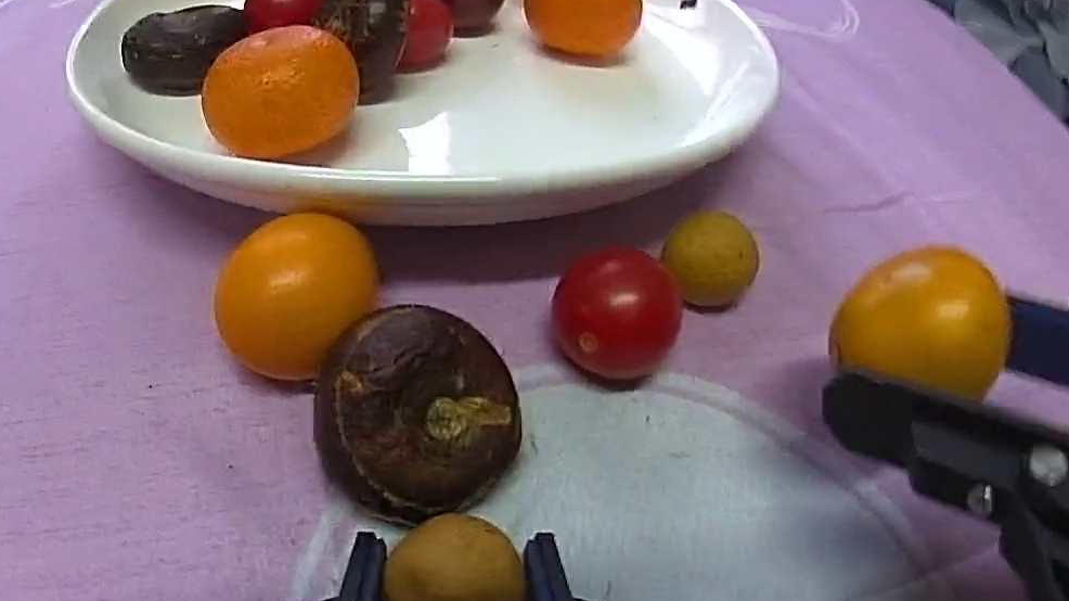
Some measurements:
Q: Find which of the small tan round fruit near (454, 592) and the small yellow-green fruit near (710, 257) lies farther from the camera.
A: The small yellow-green fruit lies farther out.
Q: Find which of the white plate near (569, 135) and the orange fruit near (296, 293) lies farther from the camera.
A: The white plate lies farther out.
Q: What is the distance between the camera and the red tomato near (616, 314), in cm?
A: Approximately 14 cm.
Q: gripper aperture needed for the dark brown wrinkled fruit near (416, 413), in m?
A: About 0.04 m.
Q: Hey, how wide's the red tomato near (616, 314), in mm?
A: The red tomato near (616, 314): about 29 mm.
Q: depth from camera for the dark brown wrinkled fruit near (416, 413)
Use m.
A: That's 0.12 m.
